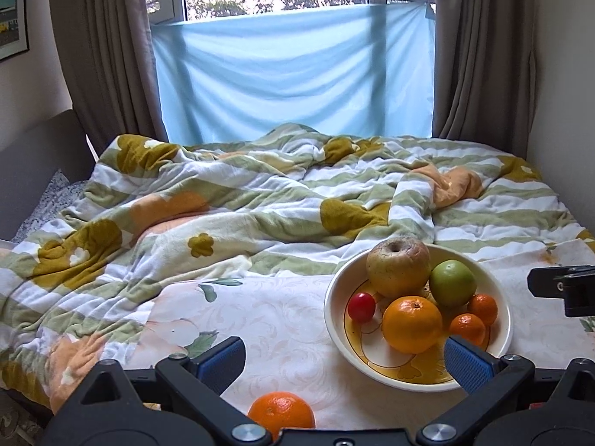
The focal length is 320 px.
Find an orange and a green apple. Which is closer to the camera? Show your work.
Orange: at (412, 322), depth ≈ 28.1 cm
Green apple: at (451, 281), depth ≈ 31.9 cm
Depths: 28.1 < 31.9
Closer: orange
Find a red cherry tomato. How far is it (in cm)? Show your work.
Pixel: (362, 304)
Edge pixels: (361, 292), (361, 323)
Apparent size = 323 - 292 = 31 px
Real size ≈ 3.1 cm
Depth = focal length × real size / apparent size = 320 × 3.1 / 31 = 32.0 cm
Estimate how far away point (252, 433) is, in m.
0.061
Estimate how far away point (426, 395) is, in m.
0.274
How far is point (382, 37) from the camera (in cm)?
114.3
